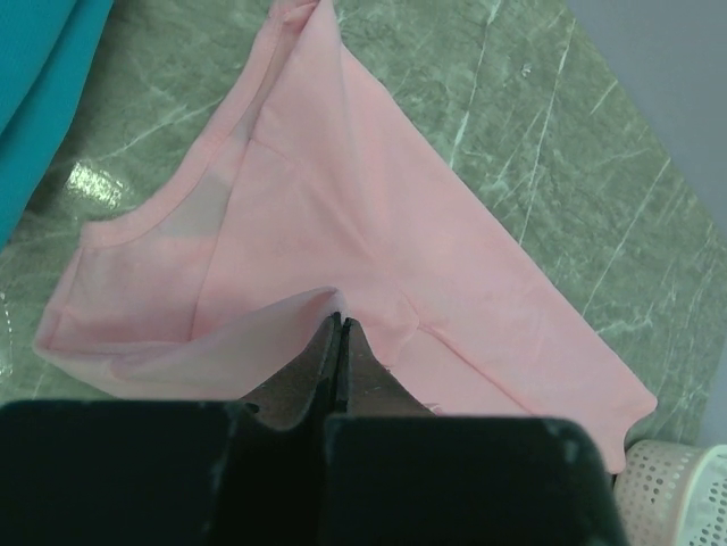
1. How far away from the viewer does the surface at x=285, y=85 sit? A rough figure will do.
That's 11 inches.
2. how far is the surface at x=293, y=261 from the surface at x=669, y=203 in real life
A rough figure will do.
Estimated: 21 inches.
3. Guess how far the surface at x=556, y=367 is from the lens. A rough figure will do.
Somewhere near 18 inches.
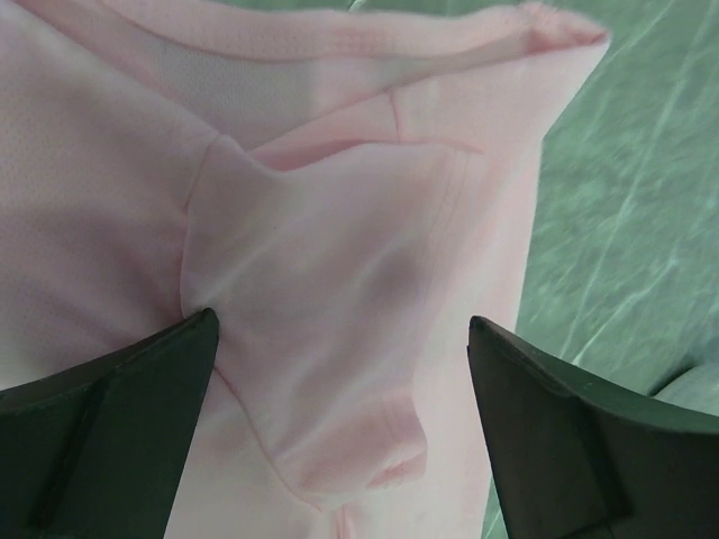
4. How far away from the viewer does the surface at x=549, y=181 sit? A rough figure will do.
That's 10 inches.
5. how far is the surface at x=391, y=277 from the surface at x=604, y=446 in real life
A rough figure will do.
Estimated: 5 inches.
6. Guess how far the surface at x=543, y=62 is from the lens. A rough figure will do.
Somewhere near 7 inches.
